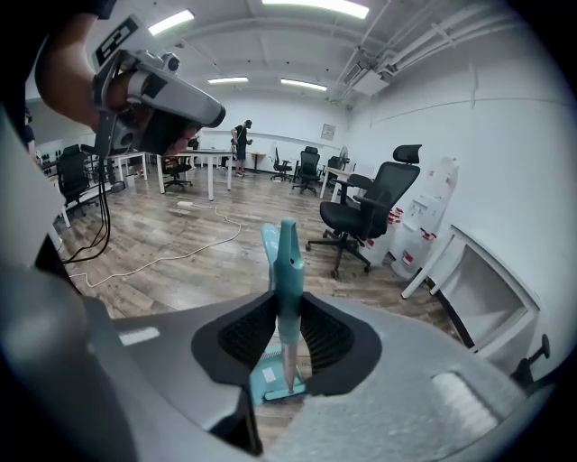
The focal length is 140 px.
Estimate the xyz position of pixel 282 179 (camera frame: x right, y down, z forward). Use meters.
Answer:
(-0.207, -1.552, 4.168)

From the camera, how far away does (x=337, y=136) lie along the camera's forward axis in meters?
4.061

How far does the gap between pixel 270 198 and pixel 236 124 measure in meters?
3.761

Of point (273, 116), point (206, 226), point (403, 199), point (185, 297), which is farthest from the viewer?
point (273, 116)

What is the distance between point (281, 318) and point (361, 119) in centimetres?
463.1

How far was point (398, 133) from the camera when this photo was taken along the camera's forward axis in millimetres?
1654

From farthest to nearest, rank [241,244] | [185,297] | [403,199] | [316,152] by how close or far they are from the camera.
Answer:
[316,152], [403,199], [241,244], [185,297]

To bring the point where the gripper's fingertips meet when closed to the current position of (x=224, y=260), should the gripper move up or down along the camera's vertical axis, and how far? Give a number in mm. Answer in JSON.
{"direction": "down", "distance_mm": 212}

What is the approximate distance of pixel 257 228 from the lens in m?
1.521

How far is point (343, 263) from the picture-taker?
123.8cm

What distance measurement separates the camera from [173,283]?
28.07 inches

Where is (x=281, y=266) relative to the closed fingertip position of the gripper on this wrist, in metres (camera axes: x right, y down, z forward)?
(0.002, -0.027, -0.019)

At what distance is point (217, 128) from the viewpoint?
399.5 centimetres

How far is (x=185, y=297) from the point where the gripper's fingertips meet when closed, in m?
0.935

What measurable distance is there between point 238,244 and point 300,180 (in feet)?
12.666

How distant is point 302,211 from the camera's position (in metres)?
2.198

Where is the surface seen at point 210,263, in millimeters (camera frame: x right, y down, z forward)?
(-614, 284, 950)

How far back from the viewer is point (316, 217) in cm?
209.4

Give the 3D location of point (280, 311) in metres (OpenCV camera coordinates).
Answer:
(-0.007, 0.067, 0.097)

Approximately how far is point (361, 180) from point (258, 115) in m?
4.346

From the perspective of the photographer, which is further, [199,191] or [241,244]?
[199,191]

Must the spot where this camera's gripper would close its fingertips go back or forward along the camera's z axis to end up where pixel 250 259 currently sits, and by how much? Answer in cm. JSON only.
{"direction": "forward", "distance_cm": 98.0}

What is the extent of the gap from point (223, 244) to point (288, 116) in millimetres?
4737

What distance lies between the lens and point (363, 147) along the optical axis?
2820mm

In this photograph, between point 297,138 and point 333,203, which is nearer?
point 333,203

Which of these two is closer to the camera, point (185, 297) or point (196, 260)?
point (185, 297)

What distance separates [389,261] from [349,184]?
1.029m
